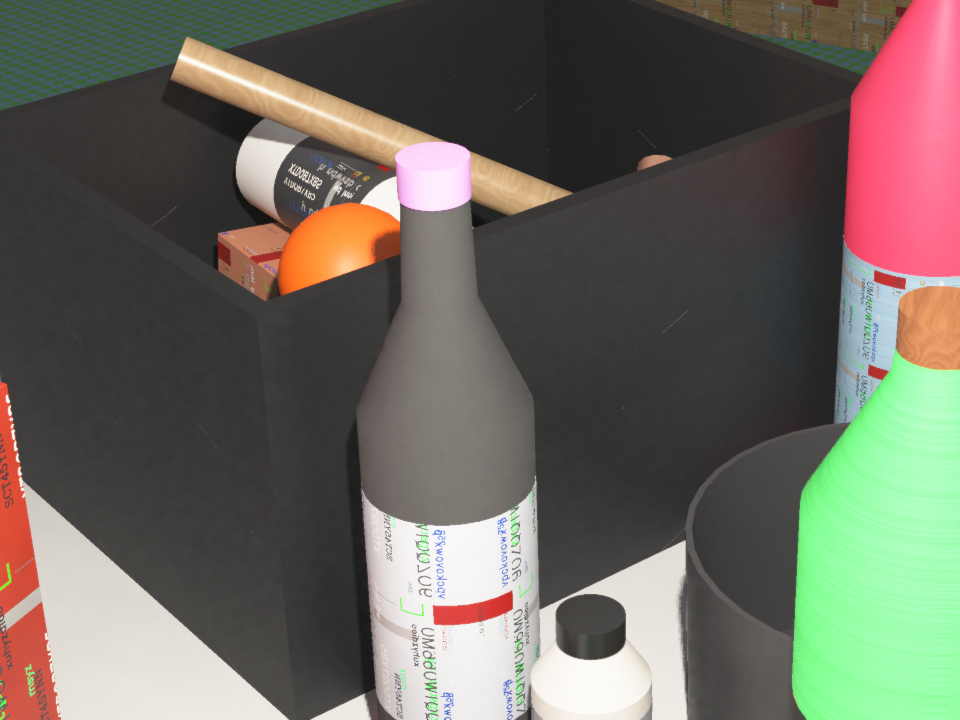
Seen from the camera, of the bottle at (x=591, y=666) and point (x=342, y=110) the further one is point (x=342, y=110).
Seen from the camera, of point (x=834, y=335) and point (x=596, y=633) the further one is point (x=834, y=335).
As the crow flies, point (x=675, y=370) to the bottle at (x=591, y=666) is 23.3 cm.
The camera is separated from point (x=675, y=586) by 108.8 cm.
The distance between the lens and point (x=809, y=88) is 114.0 cm.
